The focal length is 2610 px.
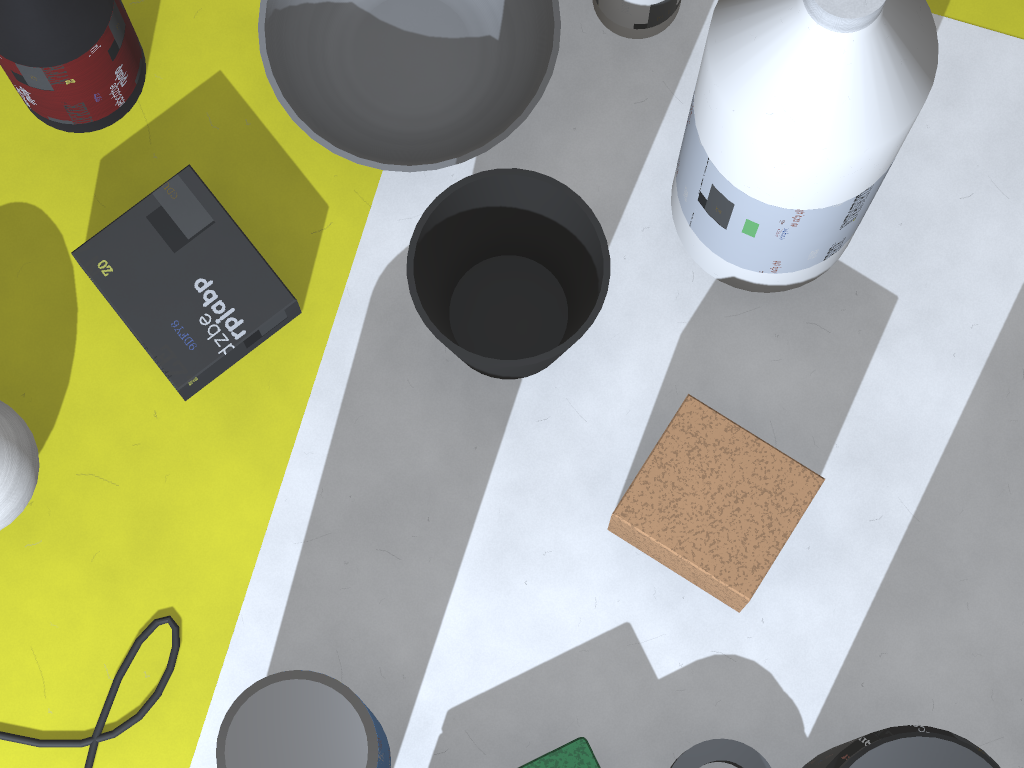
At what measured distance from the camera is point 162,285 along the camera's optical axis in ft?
3.891

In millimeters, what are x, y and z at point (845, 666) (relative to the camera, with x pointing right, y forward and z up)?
(151, 1183, -128)

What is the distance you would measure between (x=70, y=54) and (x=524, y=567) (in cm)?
30.6

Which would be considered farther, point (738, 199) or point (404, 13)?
point (404, 13)

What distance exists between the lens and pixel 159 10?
1240 mm

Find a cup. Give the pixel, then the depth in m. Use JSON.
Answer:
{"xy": [508, 270], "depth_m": 1.212}

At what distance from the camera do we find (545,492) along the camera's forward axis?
119.7 cm

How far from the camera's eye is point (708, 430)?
1148mm

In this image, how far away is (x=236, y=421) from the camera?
3.950ft

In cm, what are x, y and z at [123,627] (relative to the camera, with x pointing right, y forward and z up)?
(-17.7, 118.6, -11.1)

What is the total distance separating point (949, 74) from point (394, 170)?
27.0 cm

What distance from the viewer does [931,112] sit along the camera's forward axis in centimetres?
123.1

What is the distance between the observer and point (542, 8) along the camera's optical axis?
1208 mm

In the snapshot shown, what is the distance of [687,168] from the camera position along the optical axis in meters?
1.127

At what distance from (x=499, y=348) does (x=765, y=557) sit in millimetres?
163

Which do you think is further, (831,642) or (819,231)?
(831,642)

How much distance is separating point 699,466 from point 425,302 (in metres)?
0.140

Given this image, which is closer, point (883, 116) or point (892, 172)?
point (883, 116)
